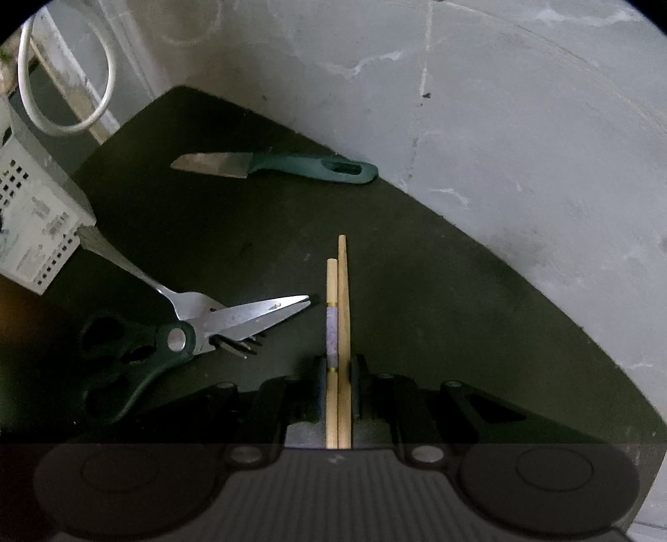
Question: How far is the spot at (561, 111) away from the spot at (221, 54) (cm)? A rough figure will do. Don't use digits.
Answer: thirty centimetres

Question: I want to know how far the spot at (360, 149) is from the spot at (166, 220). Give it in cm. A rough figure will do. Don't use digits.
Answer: seventeen centimetres

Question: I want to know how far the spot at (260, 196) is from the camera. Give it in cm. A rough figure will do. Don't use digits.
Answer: twenty-three centimetres

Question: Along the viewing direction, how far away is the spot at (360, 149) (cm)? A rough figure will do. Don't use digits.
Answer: twenty-three centimetres

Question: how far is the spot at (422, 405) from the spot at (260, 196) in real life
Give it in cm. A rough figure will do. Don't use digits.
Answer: twenty-one centimetres

